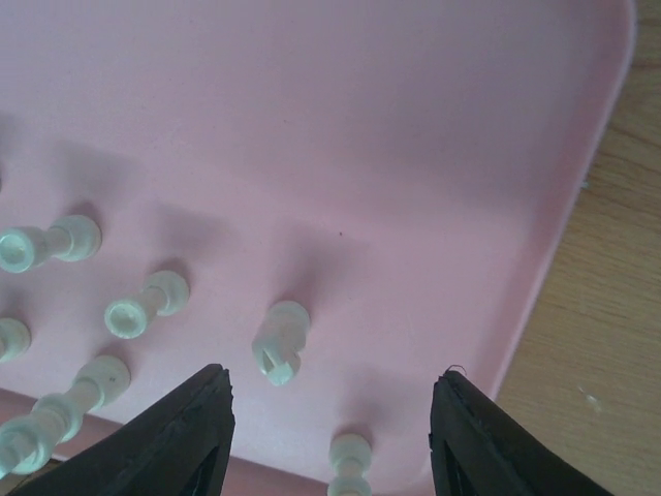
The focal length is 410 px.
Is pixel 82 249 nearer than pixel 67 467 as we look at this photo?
No

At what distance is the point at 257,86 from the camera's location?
13.7 cm

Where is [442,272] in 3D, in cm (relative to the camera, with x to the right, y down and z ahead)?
(4.0, 0.9, 14.6)

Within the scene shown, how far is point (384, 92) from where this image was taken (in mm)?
136

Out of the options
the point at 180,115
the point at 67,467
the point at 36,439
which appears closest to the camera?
the point at 67,467

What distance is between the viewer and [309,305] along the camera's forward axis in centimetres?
15.0

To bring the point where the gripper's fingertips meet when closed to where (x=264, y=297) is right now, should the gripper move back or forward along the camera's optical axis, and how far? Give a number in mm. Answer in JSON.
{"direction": "forward", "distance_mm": 55}

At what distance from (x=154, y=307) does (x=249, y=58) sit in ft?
0.289

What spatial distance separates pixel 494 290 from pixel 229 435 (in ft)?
0.334

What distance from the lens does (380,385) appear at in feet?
0.509

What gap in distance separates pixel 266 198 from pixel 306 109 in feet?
0.111

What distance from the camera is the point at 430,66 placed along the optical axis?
5.27 inches

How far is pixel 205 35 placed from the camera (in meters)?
0.135

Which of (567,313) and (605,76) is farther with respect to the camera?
(567,313)

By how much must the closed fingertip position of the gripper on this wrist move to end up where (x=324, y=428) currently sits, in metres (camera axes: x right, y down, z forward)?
(-0.004, 0.038, 0.064)

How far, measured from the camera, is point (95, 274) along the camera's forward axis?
152 mm

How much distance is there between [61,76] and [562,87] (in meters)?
0.171

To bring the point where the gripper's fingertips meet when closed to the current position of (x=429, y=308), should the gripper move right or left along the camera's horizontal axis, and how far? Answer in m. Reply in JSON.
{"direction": "right", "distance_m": 0.035}

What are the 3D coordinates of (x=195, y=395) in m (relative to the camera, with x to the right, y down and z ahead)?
(-0.026, 0.028, 0.076)

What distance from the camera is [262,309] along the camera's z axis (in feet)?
0.497

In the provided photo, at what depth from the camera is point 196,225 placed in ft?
0.482

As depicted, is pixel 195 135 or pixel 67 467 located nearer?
pixel 67 467

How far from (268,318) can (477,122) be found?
10.1cm

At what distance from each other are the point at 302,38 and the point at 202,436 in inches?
4.77

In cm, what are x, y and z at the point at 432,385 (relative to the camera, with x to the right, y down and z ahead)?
(3.9, 5.3, 15.4)

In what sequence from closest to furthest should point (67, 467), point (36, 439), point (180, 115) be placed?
point (67, 467)
point (36, 439)
point (180, 115)

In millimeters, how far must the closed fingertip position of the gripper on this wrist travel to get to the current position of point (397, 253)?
64
